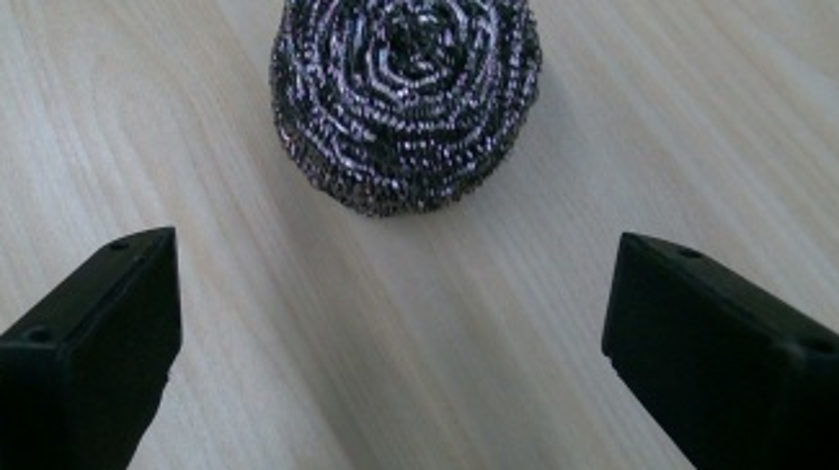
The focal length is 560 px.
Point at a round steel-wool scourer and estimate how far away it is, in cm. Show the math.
Position in the image: (406, 71)
Edges: (272, 86), (540, 62)
Apparent size = sqrt((540 - 272)^2 + (86 - 62)^2) = 269 px
True size ≈ 5.5 cm
Distance = focal length * true size / apparent size = 560 * 5.5 / 269 = 11.4 cm
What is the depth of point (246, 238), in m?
0.15
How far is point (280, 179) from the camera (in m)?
0.15
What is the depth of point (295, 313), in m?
0.14
